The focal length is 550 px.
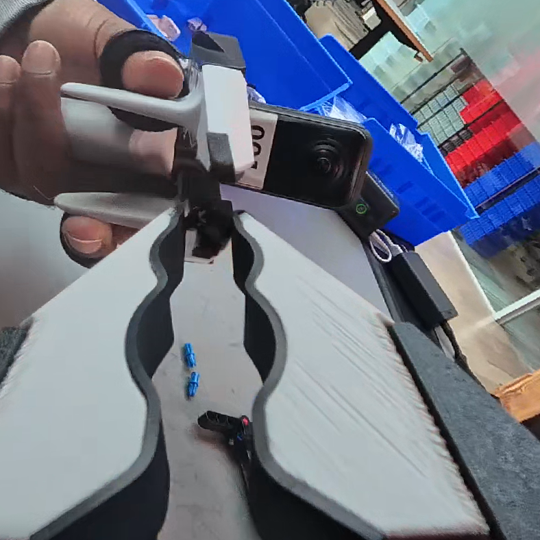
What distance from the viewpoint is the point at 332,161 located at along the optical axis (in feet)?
0.931

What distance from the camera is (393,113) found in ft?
3.038

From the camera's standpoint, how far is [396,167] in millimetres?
745

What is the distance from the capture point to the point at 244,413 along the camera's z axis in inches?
13.83

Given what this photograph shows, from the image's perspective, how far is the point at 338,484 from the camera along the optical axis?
0.071 meters

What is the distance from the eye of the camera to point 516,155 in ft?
16.834

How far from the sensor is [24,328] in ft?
0.299

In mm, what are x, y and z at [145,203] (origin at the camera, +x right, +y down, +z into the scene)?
(-45, -23, 192)

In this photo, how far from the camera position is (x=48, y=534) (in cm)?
6.1

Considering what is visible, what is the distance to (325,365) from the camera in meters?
0.089
